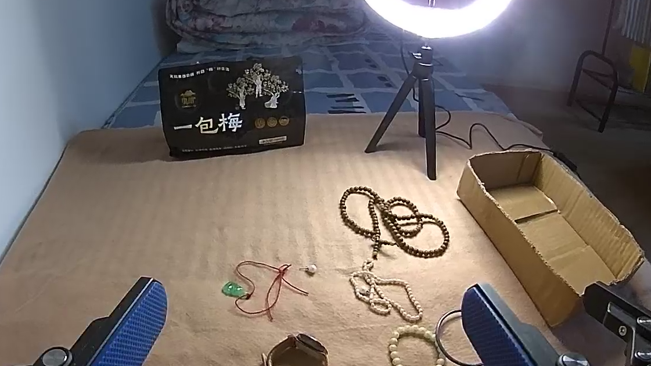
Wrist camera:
Operator: In top-left-origin pixel coordinates, would checking whether the y of the green pendant is below the y of the brown-strap watch numerically return true?
Robot: yes
Operator: Rotating the picture 90 degrees counterclockwise, which would sit farther right, the green pendant or the brown-strap watch?
Robot: the brown-strap watch
